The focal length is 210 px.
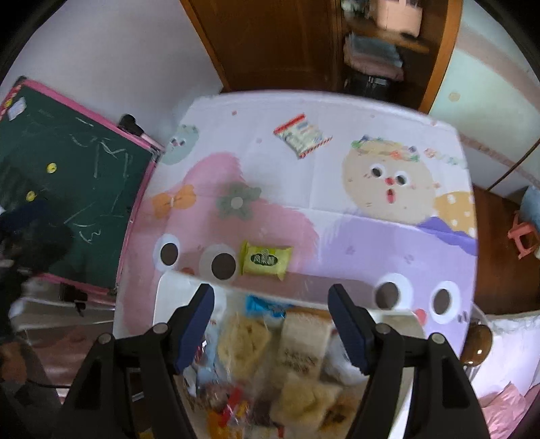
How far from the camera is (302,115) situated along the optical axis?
34.3 centimetres

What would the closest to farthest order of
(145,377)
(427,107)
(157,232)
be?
(145,377) → (157,232) → (427,107)

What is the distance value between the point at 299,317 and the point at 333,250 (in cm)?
10.6

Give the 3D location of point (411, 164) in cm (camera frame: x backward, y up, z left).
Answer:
(-28.0, 11.6, -24.2)

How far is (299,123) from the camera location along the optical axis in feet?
1.087

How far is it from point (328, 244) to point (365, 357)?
22.3 cm

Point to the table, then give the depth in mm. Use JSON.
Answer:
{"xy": [439, 270], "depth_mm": 229}

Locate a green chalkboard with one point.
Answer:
(68,176)

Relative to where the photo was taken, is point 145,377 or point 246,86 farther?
point 246,86

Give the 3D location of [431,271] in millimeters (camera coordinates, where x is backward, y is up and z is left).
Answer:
(-232, -58, -238)

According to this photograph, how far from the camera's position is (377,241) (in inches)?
10.39

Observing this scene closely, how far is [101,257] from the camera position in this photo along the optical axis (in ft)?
1.511

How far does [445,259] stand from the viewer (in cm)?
23.0

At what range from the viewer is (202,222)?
0.331 metres

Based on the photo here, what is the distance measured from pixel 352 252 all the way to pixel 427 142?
0.902 feet

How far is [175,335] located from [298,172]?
0.970ft

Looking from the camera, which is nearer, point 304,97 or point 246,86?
point 304,97

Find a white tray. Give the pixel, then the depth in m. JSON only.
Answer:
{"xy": [169, 290], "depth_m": 0.235}

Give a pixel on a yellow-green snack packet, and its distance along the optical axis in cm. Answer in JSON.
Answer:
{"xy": [267, 261], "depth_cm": 27.4}

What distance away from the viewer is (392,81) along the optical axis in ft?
2.146

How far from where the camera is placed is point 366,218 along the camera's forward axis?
27.6 cm
